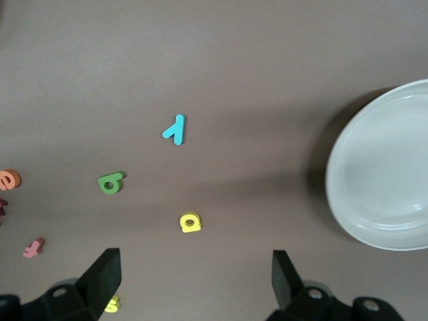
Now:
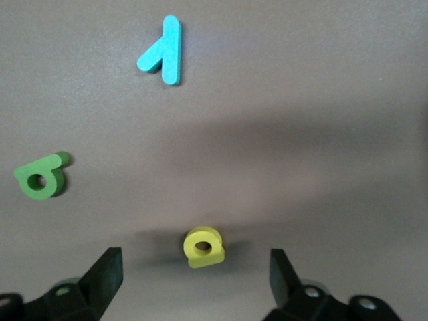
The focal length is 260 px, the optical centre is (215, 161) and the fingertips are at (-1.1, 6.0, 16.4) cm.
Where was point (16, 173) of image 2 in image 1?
[98, 180]
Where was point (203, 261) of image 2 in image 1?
[190, 229]
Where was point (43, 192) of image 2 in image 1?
[111, 190]
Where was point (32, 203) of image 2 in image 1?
[105, 195]
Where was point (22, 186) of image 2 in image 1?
[101, 187]
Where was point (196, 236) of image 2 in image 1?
[186, 217]
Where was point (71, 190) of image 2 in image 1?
[124, 190]
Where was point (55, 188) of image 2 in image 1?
[118, 188]
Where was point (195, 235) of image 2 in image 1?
[186, 216]
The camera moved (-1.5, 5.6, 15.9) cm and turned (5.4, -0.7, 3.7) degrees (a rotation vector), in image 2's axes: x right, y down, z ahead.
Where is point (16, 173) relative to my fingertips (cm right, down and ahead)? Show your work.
In image 1: (98, 180)
Lens distortion: small
Corrected for the turn = (98, 180) rotated by (-5.4, 0.7, -3.7) degrees = (103, 212)
Parallax in x = 103 - 16 = 87 px
Pixels from centre = 103 - 215 = -112 px
Depth = (focal length × move right - pixels from centre × move ahead) / parallax = (260 × (-1.5) - (-112) × 15.9) / 87 = (-390 - (-1780.8)) / 87 = 1390.8 / 87 = 16.0 cm
Right of the camera ≈ -12.4 cm
Down from the camera ≈ 0.7 cm
From the fingertips = (right, down, depth) - fingertips = (-12.4, 0.7, 16.0) - (-1.1, 6.0, 16.4) = (-11.3, -5.3, -0.4) cm
Between the fingers? no
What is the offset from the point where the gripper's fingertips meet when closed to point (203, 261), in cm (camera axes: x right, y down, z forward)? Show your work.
In image 1: (190, 229)
Lens distortion: small
Corrected for the turn = (190, 229) rotated by (-5.4, 0.7, -3.7) degrees = (198, 257)
Parallax in x = 198 - 203 = -5 px, too small to triangulate
Depth by eye ≈ 16.7 cm
Right of the camera = (x - centre x) × depth / focal length = (203 - 215) × 16.7 / 260 = -0.8 cm
Down from the camera = (y - centre y) × depth / focal length = (261 - 161) × 16.7 / 260 = 6.4 cm
From the fingertips = (right, down, depth) - fingertips = (-0.8, 6.4, 16.7) - (-1.1, 6.0, 16.4) = (0.3, 0.4, 0.3) cm
Between the fingers? yes
